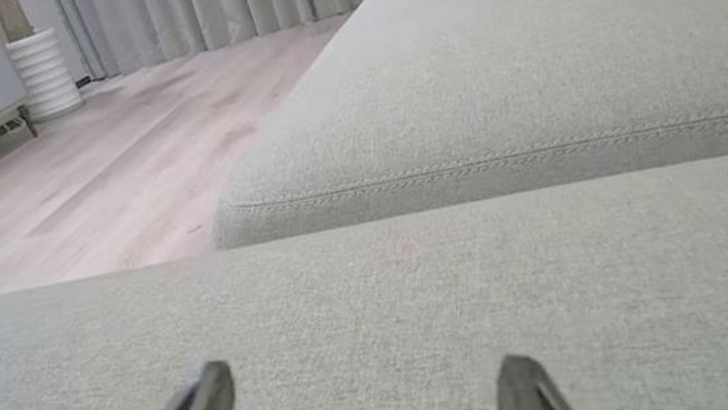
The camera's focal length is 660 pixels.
Query: Is the spot at (x=161, y=68) farther from the camera than the spot at (x=522, y=179), or is it the other way around?
Result: the spot at (x=161, y=68)
